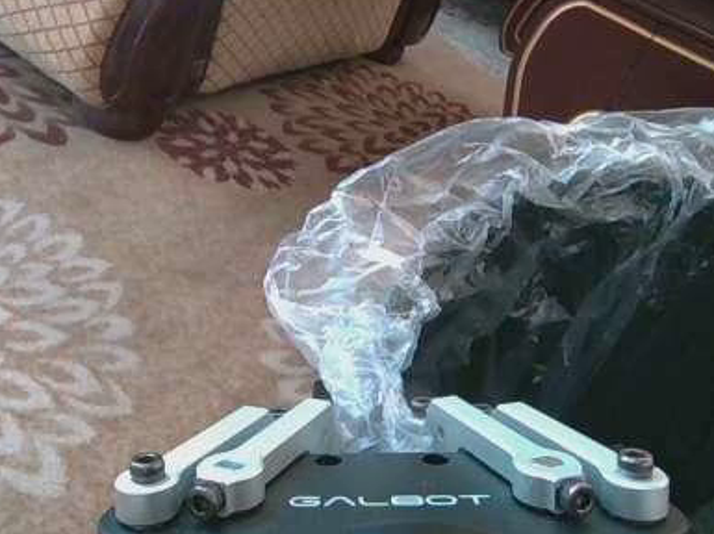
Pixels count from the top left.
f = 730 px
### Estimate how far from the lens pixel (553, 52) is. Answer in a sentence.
Pixel (553, 52) appears at a camera distance of 0.795 metres.

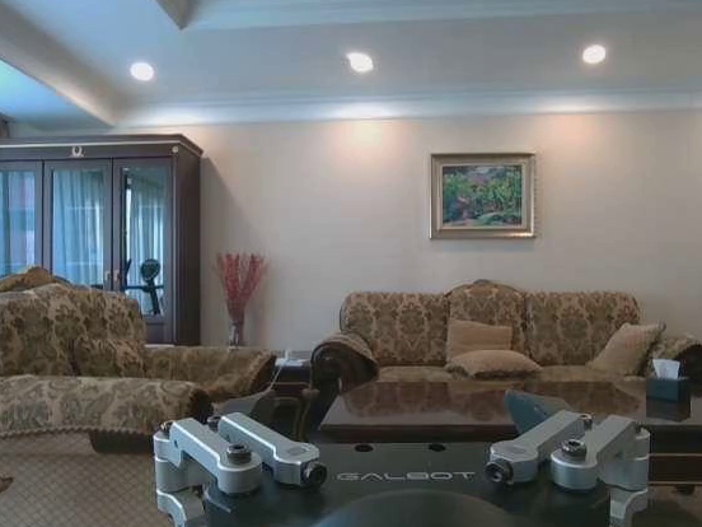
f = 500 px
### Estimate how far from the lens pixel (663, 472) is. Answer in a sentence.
Pixel (663, 472) appears at a camera distance of 1.588 metres.

